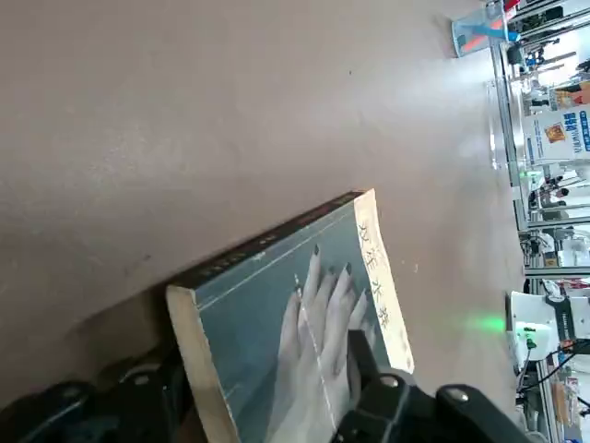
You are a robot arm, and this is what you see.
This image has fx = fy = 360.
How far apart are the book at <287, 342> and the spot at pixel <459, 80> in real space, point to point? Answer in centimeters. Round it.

Roughly 81 cm.

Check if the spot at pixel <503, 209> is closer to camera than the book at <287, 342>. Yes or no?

No.

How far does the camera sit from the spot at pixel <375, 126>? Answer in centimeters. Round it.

Roughly 36 cm.

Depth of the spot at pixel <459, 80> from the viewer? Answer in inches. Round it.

Roughly 31 in.

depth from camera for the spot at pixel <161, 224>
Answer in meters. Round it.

Roughly 0.15 m.

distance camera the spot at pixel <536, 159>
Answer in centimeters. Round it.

Roughly 110 cm.

